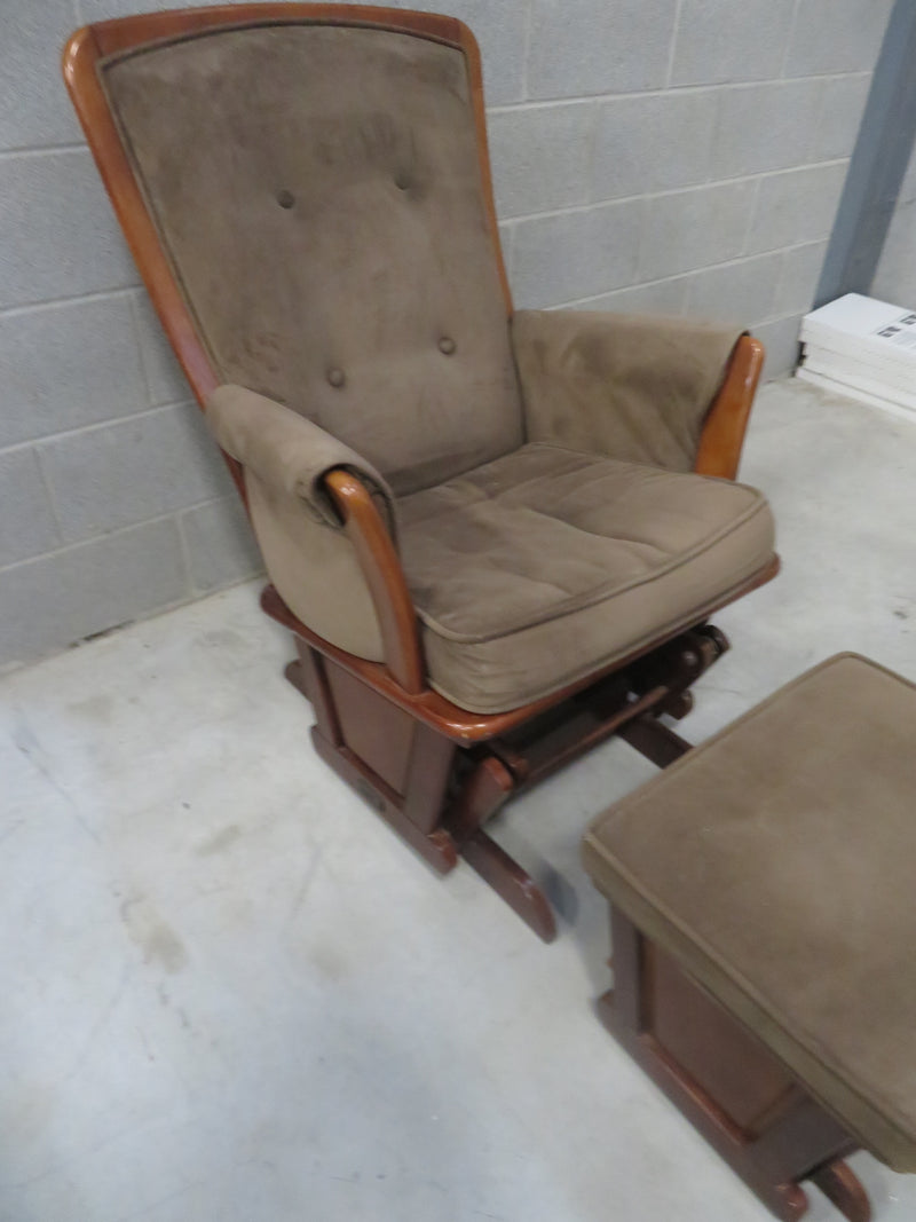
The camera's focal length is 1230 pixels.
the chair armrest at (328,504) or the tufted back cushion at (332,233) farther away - The tufted back cushion
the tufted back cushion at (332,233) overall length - 0.7 metres
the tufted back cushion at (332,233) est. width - 0.5 metres
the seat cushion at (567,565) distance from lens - 1.6 metres
